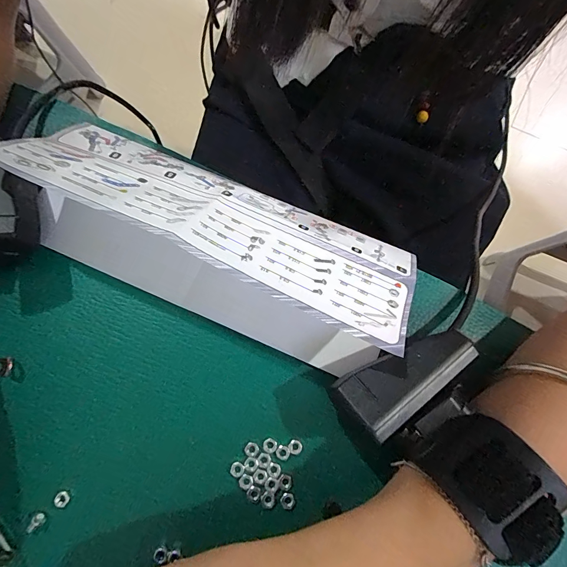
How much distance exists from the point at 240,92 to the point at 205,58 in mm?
287

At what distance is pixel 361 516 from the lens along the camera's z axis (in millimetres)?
134

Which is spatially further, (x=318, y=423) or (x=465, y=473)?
(x=318, y=423)

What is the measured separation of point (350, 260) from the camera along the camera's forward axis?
0.187 m

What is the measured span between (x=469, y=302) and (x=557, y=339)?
0.140 feet

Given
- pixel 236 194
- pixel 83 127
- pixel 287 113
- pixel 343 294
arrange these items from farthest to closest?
1. pixel 287 113
2. pixel 83 127
3. pixel 236 194
4. pixel 343 294

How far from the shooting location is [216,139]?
42.0 cm

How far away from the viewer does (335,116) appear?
1.101 ft

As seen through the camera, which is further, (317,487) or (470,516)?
(317,487)

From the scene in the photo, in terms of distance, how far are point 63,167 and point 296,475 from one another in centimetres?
20.1

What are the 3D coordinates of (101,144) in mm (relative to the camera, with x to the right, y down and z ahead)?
(-112, -85, 217)

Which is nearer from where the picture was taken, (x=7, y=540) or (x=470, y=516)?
(x=470, y=516)

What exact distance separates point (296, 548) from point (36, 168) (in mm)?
205

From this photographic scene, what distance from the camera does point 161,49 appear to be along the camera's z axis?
54.4 centimetres

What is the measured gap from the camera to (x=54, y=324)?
0.667 ft

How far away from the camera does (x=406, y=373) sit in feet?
0.533

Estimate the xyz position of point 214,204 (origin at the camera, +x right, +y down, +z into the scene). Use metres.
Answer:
(-0.037, -0.042, 0.188)

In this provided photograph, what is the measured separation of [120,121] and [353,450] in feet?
1.723

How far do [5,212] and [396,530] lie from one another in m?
0.227

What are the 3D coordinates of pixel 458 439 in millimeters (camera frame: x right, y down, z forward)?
(72, 64, 145)

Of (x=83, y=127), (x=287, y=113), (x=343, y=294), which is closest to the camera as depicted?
(x=343, y=294)

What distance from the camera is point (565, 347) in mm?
168

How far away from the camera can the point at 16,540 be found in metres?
0.172
